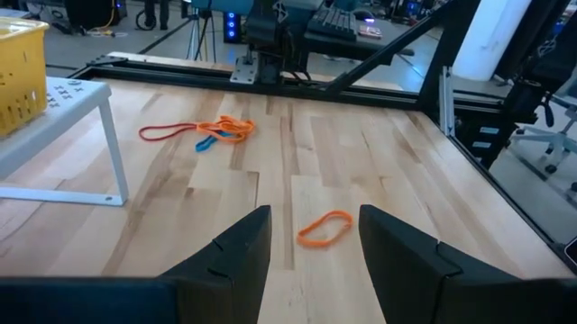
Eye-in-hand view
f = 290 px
Gripper-view vertical move to the yellow basket at pixel (22, 68): Up
the yellow basket at pixel (22, 68) offset left or right of the gripper: Left 176 millimetres
the yellow basket at pixel (22, 68) offset from the gripper tips along pointing direction: 90 millimetres
